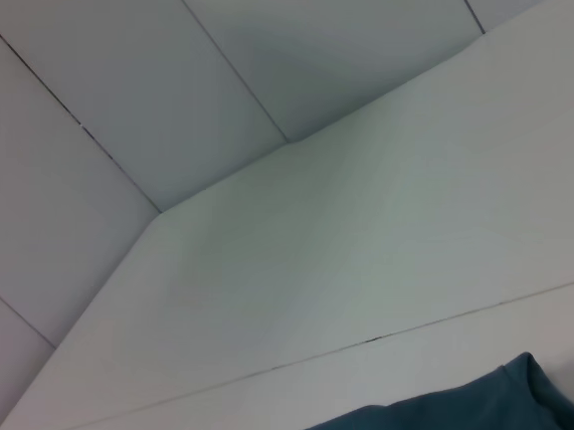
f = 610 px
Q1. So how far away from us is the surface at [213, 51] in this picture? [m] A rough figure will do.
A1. 1.09 meters.

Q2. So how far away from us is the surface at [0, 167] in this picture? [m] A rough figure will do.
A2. 1.13 meters.

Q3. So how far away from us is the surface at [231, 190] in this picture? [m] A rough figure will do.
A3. 1.16 meters.

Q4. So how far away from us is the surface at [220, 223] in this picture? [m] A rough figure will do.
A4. 1.04 meters.

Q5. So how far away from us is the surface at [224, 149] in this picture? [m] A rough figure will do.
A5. 1.21 meters.

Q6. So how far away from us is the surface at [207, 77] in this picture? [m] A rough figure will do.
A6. 1.12 meters.

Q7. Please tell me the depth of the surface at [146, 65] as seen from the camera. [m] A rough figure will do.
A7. It's roughly 1.15 meters from the lens.

